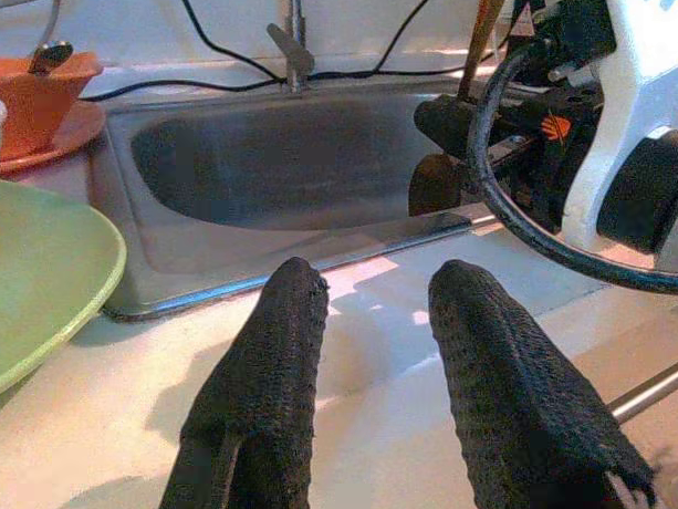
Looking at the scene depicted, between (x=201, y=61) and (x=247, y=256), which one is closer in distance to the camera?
(x=247, y=256)

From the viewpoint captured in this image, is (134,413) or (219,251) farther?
(219,251)

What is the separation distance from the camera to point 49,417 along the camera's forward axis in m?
0.127

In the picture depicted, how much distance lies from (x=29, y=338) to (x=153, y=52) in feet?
1.642

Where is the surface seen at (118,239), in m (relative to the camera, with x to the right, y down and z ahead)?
(-0.093, -0.006, 0.188)

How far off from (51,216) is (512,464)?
0.219m

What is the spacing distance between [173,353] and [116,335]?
24mm

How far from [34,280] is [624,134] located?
0.687ft

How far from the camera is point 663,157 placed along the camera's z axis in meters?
0.149

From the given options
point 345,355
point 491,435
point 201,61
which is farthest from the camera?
point 201,61

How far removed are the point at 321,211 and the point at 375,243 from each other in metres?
0.408

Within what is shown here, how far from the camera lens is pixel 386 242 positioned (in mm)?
219

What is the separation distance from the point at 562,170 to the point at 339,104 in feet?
1.454

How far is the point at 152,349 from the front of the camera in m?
0.153

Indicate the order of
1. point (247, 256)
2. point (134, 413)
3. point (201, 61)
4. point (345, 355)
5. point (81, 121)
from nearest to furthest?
1. point (134, 413)
2. point (345, 355)
3. point (247, 256)
4. point (81, 121)
5. point (201, 61)

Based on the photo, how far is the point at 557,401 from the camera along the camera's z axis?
0.199ft

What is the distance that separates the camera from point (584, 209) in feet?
0.531

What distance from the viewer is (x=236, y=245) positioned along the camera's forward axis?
0.717ft

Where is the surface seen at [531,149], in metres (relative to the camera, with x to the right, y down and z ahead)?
(0.080, -0.043, 0.184)

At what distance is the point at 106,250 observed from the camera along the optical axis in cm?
17.8

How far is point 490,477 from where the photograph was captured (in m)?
0.066

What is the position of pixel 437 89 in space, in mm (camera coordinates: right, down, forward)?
(139, -233, 627)

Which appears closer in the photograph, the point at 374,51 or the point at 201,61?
the point at 201,61
